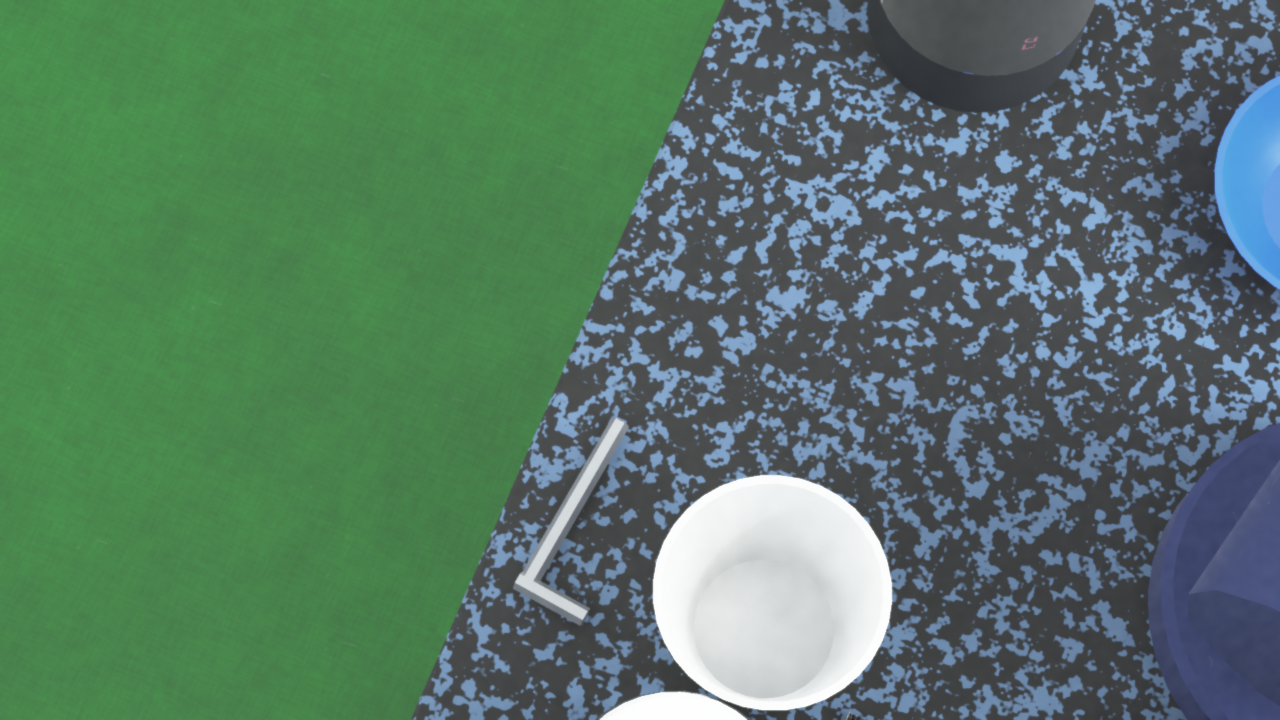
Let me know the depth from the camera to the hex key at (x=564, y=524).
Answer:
1060 millimeters
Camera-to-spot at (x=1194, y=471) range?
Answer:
1073 millimeters
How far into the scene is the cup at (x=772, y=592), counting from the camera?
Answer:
1056 millimeters
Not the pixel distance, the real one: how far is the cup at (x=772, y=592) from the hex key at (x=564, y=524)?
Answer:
84 millimeters
